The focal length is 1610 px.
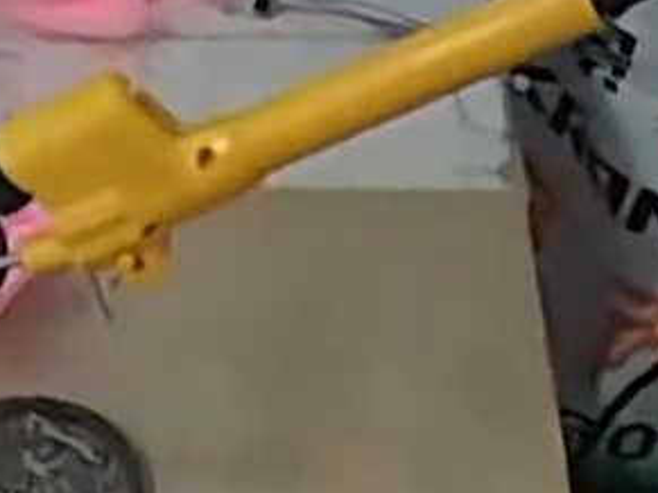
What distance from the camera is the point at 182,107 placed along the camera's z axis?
0.634 metres

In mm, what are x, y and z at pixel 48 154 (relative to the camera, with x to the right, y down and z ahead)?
(-67, -22, 379)

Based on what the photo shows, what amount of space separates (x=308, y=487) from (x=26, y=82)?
0.219 meters

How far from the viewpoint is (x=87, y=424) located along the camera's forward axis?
1.586 feet

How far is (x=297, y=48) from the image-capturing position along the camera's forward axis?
0.637 m

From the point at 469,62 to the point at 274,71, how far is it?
0.271 metres

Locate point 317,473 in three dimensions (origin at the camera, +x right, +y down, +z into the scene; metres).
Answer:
(-0.003, 0.068, 0.484)

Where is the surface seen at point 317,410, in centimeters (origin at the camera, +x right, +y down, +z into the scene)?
(-0.4, 5.0, 49.3)

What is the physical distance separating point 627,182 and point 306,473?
15.48 inches

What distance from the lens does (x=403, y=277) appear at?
509 millimetres

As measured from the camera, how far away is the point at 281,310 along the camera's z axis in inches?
19.79

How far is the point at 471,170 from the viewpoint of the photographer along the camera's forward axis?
58.5 cm

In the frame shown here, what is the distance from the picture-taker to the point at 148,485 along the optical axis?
1.555 feet

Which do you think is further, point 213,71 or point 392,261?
point 213,71

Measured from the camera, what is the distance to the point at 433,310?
0.505m

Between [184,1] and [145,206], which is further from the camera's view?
[184,1]

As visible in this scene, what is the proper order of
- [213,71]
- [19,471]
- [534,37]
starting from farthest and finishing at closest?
[213,71] → [19,471] → [534,37]

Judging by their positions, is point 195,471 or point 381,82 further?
point 195,471

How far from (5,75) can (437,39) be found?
0.286m

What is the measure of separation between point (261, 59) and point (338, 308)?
0.163 metres

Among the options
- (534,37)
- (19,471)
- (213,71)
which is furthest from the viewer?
(213,71)

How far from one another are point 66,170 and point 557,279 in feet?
1.728

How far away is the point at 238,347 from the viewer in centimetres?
49.8
